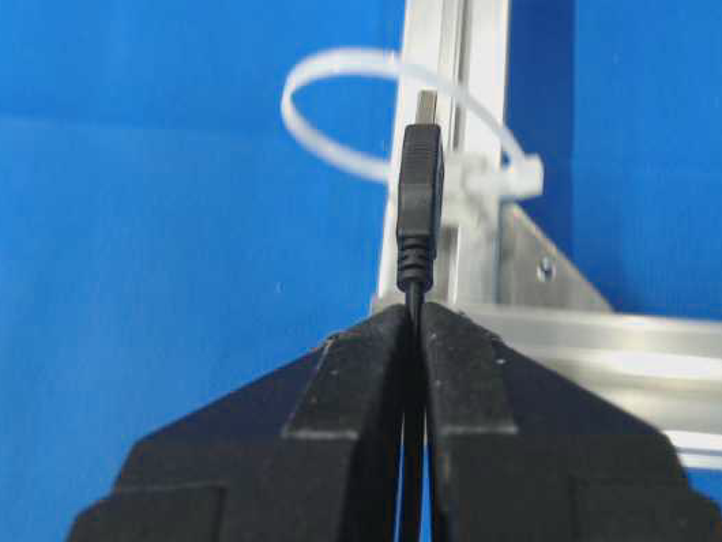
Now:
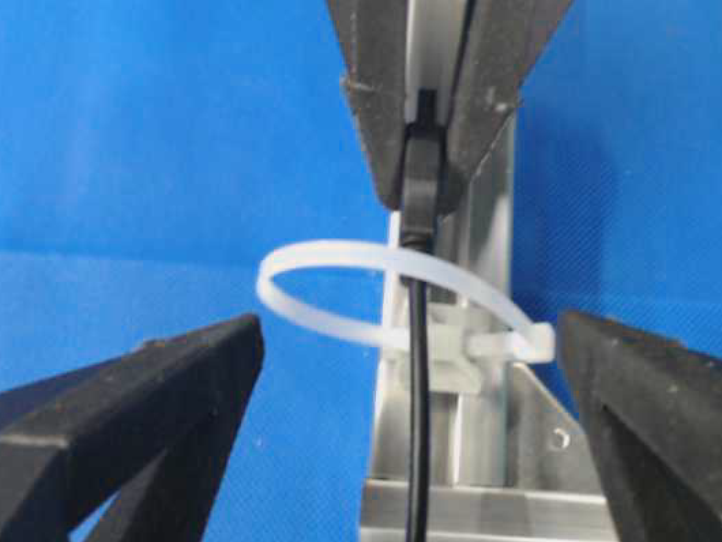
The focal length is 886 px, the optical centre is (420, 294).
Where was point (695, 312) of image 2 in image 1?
[673, 185]
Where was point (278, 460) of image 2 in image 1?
[291, 302]
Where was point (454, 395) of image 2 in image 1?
[454, 229]
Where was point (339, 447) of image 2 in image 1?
[347, 292]
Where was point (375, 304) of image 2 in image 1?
hidden
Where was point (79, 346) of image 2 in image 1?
[111, 201]
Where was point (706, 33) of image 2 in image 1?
out of view
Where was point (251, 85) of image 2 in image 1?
out of view
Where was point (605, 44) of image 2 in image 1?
out of view
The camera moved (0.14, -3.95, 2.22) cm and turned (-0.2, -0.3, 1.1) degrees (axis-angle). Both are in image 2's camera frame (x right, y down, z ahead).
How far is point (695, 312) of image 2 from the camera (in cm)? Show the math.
In image 1: (673, 185)
Lens distortion: small
Without the rotation = (673, 185) rotated by (0.2, 0.3, -1.1) degrees = (676, 177)
Parallax in y = 177 - 312 = -135 px
Pixels from centre = 177 - 294 = -117 px
Depth = (focal length * move down - pixels from centre * move ahead) / parallax = (886 * (-3.95) - (-117) * 2.22) / (-135) = (-3499.7 - (-259.74)) / (-135) = -3239.96 / (-135) = 24.0 cm
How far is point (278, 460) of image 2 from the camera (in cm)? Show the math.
In image 1: (291, 302)
Lens distortion: small
Without the rotation = (291, 302) rotated by (0.2, 0.3, -1.1) degrees = (296, 301)
Parallax in y = 301 - 460 = -159 px
Pixels from centre = 301 - 294 = 7 px
Depth = (focal length * move down - pixels from centre * move ahead) / parallax = (886 * (-3.95) - 7 * 2.22) / (-159) = (-3499.7 - 15.54) / (-159) = -3515.24 / (-159) = 22.1 cm
